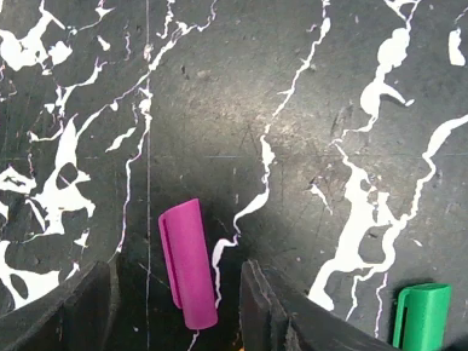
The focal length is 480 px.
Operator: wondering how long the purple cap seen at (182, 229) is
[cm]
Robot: 4cm
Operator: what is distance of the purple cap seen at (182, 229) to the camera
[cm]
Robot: 15cm
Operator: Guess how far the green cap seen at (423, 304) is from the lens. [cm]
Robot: 15cm
